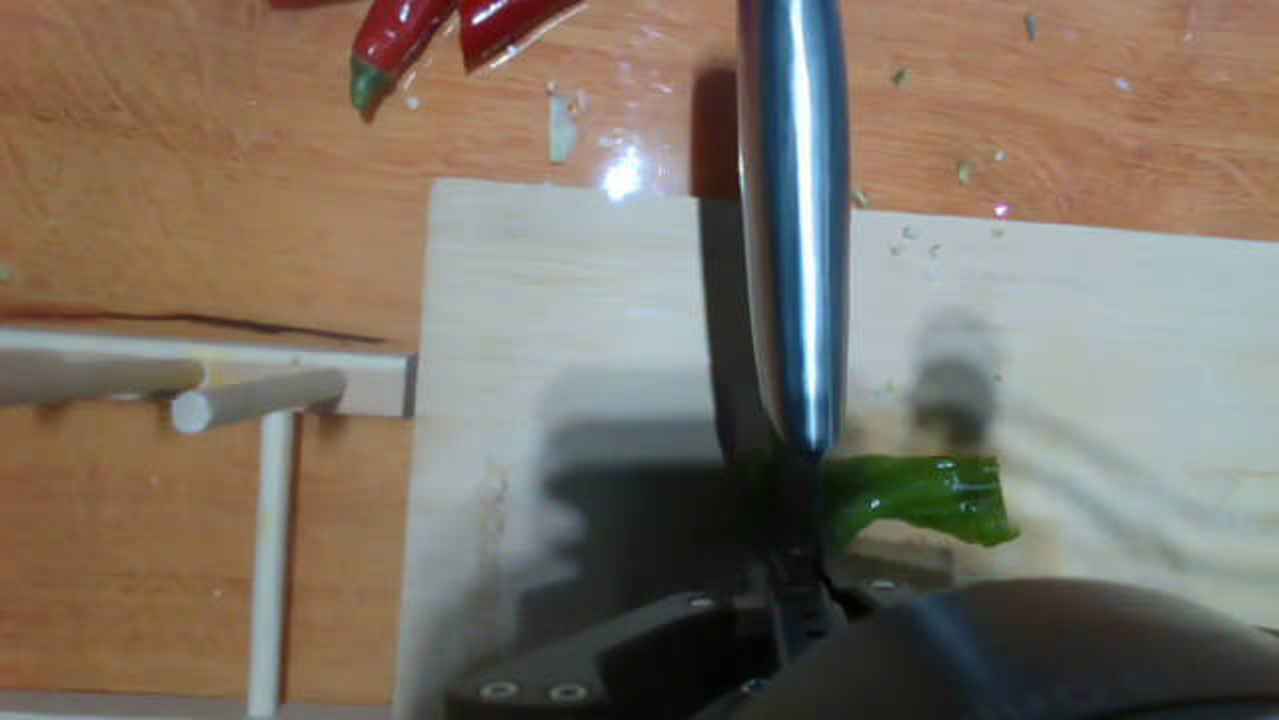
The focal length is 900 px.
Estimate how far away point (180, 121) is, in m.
0.291
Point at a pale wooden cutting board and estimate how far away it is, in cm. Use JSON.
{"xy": [1090, 333], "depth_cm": 28.8}
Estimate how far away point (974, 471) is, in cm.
28.4
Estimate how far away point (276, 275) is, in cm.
29.3
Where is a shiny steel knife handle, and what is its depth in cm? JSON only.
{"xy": [792, 93], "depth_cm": 16.6}
